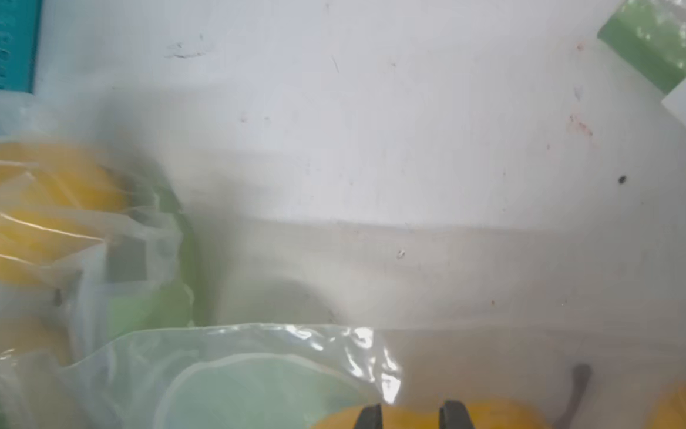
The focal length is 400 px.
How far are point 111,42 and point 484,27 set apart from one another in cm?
22.4

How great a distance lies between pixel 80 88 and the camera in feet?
0.868

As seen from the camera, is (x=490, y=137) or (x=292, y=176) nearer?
(x=490, y=137)

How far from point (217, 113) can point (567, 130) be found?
0.501ft

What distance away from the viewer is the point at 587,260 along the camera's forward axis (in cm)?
10.9

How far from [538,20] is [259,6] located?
12.1 centimetres

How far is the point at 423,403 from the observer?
13.7cm

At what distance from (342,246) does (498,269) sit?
0.059m

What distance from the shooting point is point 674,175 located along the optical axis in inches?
3.82

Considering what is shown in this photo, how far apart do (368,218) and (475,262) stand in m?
0.042

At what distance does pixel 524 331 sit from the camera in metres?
0.119

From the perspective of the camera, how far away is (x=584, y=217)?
0.109m

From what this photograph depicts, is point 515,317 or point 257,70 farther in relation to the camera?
point 257,70

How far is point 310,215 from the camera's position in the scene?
0.536ft

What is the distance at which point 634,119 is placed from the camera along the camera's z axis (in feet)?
0.333

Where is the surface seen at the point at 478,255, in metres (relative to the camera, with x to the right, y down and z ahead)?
(0.045, 0.012, 0.126)

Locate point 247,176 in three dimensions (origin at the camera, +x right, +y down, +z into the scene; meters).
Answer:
(-0.042, -0.017, 0.183)

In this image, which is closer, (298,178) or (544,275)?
(544,275)

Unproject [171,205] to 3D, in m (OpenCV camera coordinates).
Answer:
(-0.085, -0.005, 0.207)

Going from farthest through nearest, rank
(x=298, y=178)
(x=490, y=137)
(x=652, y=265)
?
1. (x=298, y=178)
2. (x=490, y=137)
3. (x=652, y=265)

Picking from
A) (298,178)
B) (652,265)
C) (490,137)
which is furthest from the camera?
(298,178)

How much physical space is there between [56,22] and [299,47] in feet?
0.716

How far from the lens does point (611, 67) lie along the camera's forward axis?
0.341 feet
